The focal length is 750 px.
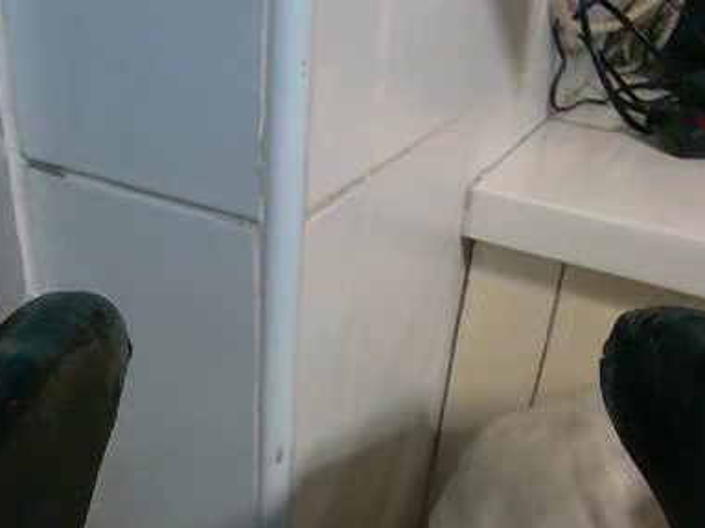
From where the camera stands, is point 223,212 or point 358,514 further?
point 358,514

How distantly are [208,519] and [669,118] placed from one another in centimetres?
44.9

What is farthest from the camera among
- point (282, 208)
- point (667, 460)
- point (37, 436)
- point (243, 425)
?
point (243, 425)

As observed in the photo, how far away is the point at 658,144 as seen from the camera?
57.4 centimetres

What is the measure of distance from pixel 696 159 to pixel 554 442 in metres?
0.408

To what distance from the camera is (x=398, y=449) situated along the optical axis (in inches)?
19.13

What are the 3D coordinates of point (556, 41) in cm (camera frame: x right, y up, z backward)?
(15.6, 17.1, -57.2)

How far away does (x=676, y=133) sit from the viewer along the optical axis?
0.557 m

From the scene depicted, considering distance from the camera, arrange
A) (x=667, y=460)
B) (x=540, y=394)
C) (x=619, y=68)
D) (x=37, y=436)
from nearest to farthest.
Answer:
(x=37, y=436), (x=667, y=460), (x=540, y=394), (x=619, y=68)

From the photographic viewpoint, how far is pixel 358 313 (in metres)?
0.339

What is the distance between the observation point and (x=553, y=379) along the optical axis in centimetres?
50.4

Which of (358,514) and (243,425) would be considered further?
(358,514)

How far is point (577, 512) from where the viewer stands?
0.634 feet

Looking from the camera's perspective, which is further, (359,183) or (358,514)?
(358,514)

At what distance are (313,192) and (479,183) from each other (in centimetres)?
23.1

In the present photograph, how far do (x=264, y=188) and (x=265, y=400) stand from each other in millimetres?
92

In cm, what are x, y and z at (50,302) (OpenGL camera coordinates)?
(-3.7, -0.5, -8.7)

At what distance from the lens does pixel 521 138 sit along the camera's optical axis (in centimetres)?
55.8

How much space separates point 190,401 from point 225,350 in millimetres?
38

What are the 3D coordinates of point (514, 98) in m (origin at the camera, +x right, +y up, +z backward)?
(0.108, 0.112, -0.501)

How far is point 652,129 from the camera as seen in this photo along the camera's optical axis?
0.585 metres

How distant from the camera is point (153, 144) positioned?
26.8 cm

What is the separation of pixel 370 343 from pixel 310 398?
63 mm
